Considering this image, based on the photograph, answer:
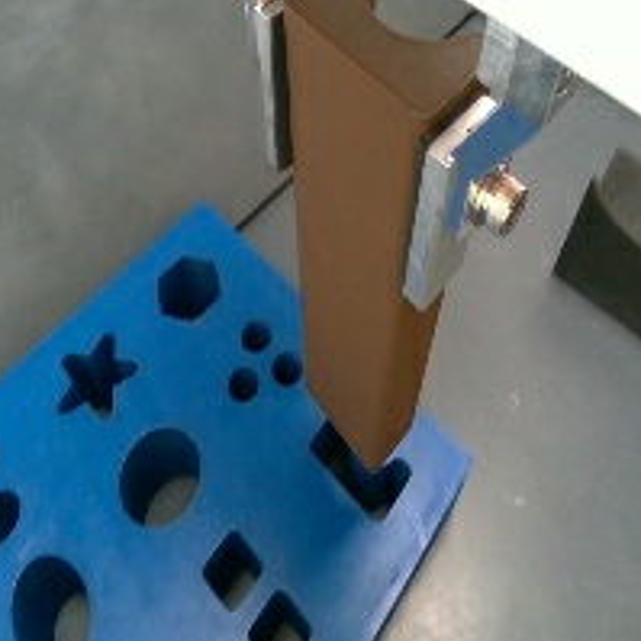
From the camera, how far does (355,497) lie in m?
0.31

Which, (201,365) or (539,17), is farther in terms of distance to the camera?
(201,365)

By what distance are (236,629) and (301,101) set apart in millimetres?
186

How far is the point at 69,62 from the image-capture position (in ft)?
1.12

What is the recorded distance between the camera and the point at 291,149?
0.517 ft

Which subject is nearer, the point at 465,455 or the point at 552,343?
the point at 465,455

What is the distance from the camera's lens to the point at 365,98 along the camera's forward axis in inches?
4.62

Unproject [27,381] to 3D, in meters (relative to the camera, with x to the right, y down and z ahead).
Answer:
(-0.172, 0.027, 0.296)

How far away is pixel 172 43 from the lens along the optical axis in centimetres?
38.0

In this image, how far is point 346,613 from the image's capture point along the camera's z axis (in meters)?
0.24

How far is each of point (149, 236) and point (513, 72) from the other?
32.6 centimetres

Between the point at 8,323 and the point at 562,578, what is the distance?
36.4 cm

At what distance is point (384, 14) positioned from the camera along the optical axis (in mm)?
496

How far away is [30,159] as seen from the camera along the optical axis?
330 millimetres

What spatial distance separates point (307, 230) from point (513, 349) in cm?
25.1

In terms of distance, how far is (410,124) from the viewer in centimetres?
10.8

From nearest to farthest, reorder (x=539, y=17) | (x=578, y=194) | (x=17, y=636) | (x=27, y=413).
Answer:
(x=539, y=17) → (x=17, y=636) → (x=27, y=413) → (x=578, y=194)

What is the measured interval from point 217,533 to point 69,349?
0.13m

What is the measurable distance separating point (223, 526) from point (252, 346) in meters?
0.10

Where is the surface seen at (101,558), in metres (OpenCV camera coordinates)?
(-0.109, 0.089, 0.251)

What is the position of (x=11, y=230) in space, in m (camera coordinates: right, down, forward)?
(-0.200, -0.044, 0.325)

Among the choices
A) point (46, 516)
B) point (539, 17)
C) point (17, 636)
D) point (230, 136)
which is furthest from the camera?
point (230, 136)

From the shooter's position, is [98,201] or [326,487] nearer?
[326,487]
